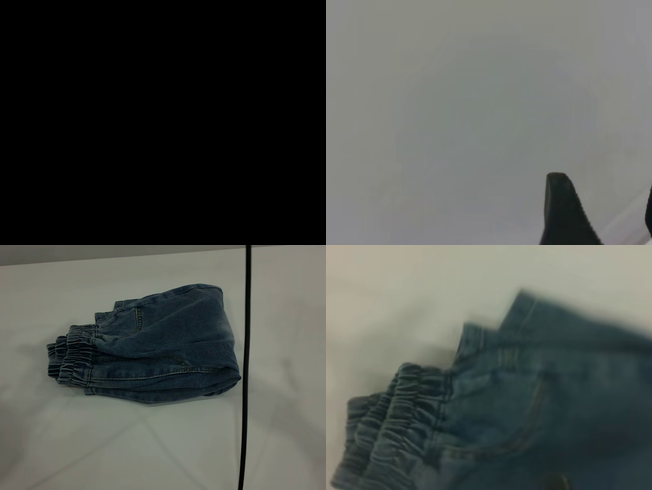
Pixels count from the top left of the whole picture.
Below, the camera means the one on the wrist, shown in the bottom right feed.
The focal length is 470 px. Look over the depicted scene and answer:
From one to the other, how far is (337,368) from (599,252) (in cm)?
25.4

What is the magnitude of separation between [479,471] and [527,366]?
0.098 metres

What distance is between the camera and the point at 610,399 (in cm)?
39.5

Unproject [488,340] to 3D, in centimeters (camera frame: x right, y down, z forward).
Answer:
(-0.1, -2.3, 41.0)

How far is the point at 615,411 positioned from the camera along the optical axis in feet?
1.289

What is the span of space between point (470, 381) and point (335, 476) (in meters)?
0.144

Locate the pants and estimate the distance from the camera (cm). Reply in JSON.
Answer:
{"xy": [573, 430], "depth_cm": 39.3}

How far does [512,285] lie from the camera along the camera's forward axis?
419 mm

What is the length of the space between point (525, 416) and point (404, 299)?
0.150 m

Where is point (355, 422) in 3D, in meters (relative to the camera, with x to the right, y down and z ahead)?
(-0.118, 0.049, 0.415)

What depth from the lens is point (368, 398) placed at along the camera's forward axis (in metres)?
0.417

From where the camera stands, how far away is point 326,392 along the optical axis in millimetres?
423

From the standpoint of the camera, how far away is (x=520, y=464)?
39.5cm

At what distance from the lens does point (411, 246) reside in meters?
0.428

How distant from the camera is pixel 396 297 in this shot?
0.425 m
